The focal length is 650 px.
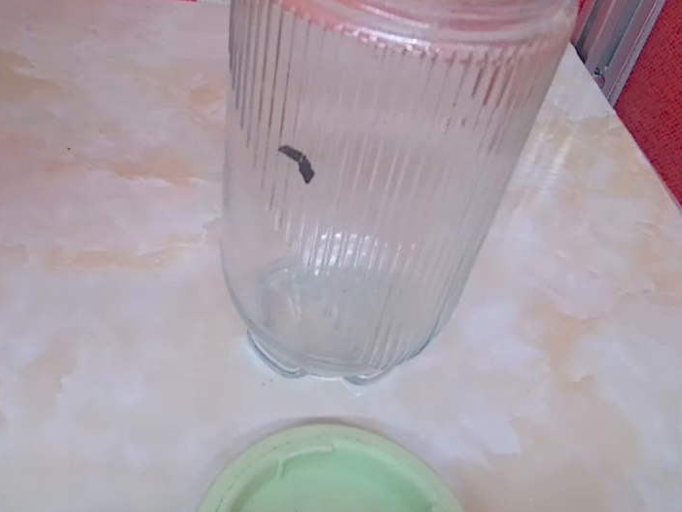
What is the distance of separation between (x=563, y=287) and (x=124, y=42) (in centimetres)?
25.1

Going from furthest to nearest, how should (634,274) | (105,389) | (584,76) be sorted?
(584,76), (634,274), (105,389)

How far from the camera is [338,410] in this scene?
216 millimetres

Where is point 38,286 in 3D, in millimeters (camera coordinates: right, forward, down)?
(-110, 227, 11)

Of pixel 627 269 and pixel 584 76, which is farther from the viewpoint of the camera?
pixel 584 76

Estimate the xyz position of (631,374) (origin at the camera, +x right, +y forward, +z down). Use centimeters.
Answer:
(10.9, 25.4, 4.3)

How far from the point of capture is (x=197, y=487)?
0.615ft

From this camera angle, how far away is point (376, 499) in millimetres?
194

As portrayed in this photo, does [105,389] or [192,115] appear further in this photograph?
[192,115]

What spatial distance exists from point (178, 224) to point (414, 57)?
154mm

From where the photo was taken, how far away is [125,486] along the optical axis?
182 millimetres

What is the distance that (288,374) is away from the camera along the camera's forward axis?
8.74 inches

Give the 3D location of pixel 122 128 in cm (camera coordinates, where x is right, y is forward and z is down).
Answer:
(-10.2, 30.1, -5.4)

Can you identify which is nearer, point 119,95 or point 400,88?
point 400,88

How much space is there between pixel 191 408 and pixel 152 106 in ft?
0.537

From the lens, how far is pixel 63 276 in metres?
0.232

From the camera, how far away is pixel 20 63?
0.320 metres

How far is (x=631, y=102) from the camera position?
49.3cm

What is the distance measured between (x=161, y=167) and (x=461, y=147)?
170 millimetres

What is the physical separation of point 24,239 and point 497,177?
0.174 meters

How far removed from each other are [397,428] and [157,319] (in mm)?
92

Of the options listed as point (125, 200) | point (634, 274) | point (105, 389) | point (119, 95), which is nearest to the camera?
point (105, 389)

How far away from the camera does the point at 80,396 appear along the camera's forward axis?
7.87 inches
